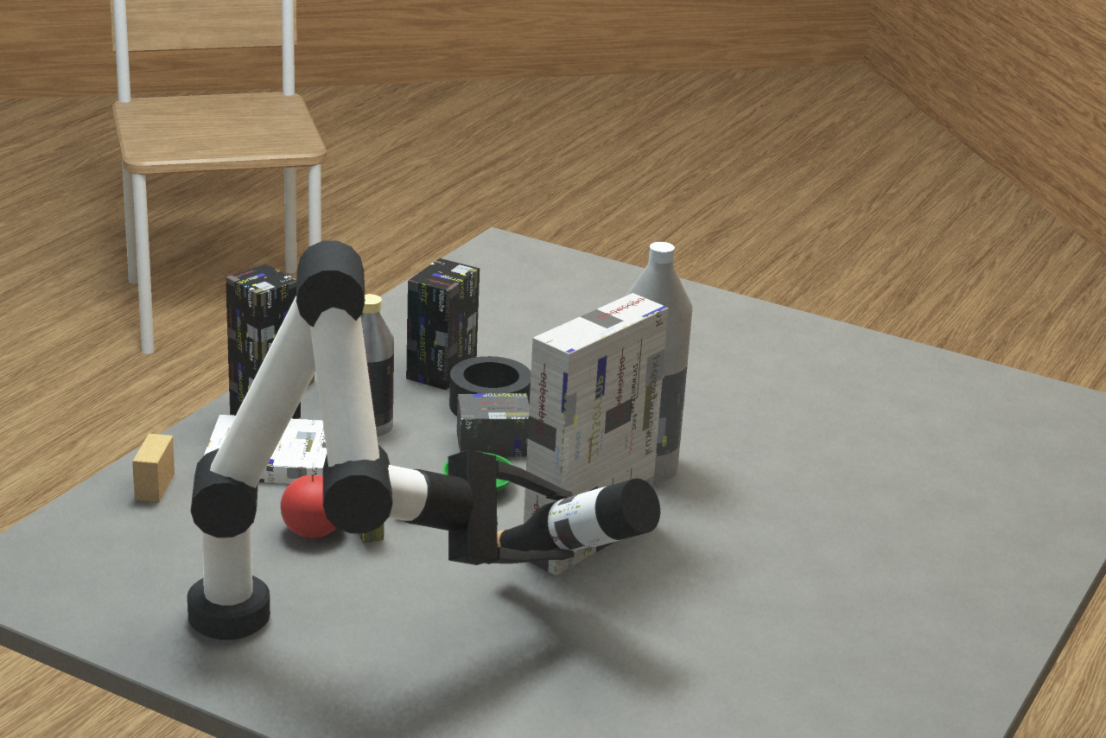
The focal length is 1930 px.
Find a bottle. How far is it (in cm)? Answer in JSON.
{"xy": [587, 519], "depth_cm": 208.2}
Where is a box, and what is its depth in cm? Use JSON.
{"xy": [153, 467], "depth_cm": 234.2}
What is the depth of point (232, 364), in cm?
252.8
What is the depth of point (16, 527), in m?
2.299
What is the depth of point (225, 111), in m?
4.421
